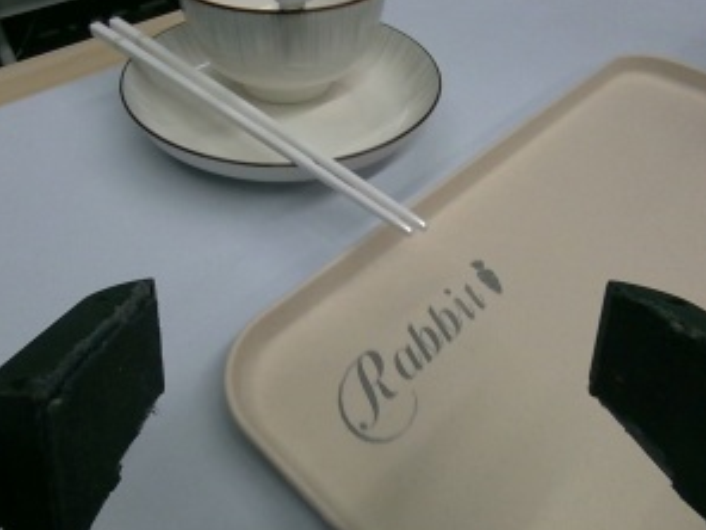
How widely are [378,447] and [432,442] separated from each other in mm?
20

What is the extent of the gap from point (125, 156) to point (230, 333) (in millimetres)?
139

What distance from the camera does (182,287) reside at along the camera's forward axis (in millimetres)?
228

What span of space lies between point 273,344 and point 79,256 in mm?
107

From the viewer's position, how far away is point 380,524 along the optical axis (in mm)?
164

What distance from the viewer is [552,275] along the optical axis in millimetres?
241

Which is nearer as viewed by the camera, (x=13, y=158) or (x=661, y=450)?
(x=661, y=450)

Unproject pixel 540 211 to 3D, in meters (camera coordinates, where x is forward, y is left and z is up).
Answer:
(0.270, -0.096, 0.028)

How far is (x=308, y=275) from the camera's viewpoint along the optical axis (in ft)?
0.777

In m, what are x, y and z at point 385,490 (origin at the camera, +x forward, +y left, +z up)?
(0.171, -0.011, -0.075)

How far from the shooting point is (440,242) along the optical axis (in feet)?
0.823

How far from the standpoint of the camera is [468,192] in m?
0.277

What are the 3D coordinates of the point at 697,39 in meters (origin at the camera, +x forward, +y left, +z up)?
(0.424, -0.274, 0.180)

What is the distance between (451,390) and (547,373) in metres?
0.040

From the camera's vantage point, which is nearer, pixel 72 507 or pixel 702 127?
pixel 72 507

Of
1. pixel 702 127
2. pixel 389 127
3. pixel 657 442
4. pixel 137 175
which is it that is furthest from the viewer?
pixel 702 127

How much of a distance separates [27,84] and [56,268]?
0.223 metres

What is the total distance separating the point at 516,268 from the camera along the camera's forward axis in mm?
243

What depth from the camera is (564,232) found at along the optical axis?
0.857 feet

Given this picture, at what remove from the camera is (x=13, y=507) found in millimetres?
60

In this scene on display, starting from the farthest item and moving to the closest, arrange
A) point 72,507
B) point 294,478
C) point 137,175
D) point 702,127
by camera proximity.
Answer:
point 702,127
point 137,175
point 294,478
point 72,507

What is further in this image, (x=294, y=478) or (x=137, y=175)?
(x=137, y=175)

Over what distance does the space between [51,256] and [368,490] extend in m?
0.178
